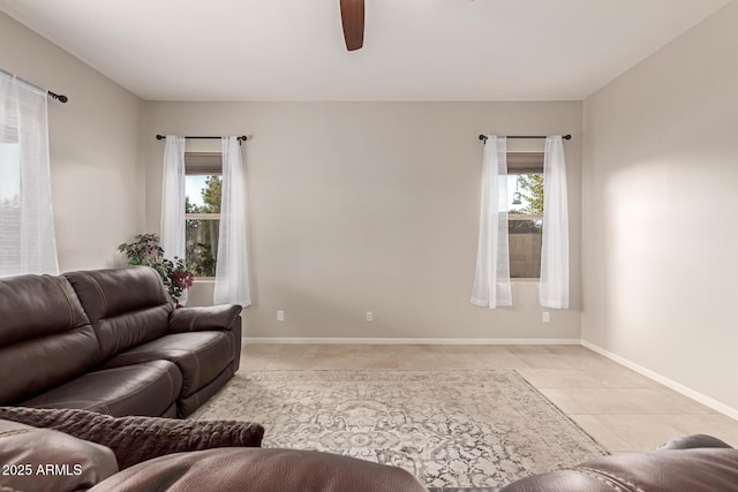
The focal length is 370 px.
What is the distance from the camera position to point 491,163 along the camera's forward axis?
4.35 m

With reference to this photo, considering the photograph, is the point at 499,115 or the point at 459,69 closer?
the point at 459,69

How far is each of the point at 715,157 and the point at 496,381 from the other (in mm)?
2419

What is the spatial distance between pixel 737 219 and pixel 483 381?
2.20 metres

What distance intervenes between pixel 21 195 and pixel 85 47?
4.78ft

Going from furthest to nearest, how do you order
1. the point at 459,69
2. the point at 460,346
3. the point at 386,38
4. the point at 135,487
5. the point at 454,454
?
the point at 460,346
the point at 459,69
the point at 386,38
the point at 454,454
the point at 135,487

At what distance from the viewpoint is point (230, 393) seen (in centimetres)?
291

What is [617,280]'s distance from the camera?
3818mm

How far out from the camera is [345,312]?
446 cm

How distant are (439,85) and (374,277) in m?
2.28

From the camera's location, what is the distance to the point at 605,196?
13.2 ft

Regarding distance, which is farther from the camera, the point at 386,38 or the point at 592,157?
the point at 592,157

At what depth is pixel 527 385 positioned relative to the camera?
314 centimetres

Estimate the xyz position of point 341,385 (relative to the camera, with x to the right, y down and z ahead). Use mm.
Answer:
(-228, 1176, 3113)

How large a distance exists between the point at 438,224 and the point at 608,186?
6.03 feet

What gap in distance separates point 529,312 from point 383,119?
2927mm

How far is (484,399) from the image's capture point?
2.85 m

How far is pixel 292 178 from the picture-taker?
445 centimetres

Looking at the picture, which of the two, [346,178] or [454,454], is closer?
[454,454]

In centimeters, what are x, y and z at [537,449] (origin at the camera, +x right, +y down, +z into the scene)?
(98, 118, 214)

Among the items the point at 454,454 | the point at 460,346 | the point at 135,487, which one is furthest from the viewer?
the point at 460,346

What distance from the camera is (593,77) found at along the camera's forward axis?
151 inches

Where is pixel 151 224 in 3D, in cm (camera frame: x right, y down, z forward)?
(-265, -27, 450)
